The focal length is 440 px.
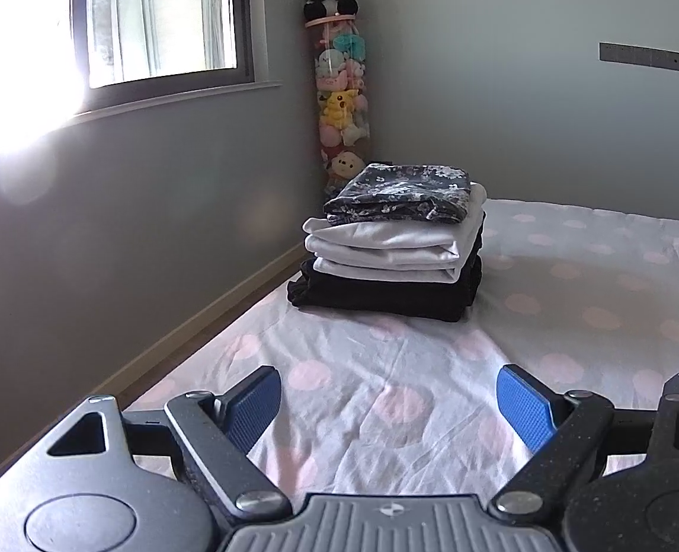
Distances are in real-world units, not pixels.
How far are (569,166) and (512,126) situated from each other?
1.067ft

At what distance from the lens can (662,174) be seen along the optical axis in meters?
1.581

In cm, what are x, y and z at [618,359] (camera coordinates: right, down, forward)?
(42.8, 13.1, 58.3)

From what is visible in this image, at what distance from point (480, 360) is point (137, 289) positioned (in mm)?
1185

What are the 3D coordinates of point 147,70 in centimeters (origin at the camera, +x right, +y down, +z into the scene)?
(-74.4, -76.8, 145.1)

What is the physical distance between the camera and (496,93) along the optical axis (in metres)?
1.846

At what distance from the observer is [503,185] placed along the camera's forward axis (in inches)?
78.75

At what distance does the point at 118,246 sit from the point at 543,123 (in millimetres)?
1806

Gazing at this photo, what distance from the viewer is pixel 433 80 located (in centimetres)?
196.0

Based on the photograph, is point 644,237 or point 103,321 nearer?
point 644,237

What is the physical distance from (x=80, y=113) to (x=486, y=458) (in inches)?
53.19

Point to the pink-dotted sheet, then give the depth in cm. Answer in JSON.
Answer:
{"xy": [596, 299], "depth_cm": 73.9}

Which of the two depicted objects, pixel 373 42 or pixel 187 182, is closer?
pixel 187 182

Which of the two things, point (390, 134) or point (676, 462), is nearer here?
point (676, 462)

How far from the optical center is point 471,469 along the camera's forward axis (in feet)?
1.515

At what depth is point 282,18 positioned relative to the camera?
1.795m

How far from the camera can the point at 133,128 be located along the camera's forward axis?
4.192 feet

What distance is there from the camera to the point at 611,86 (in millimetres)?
1570
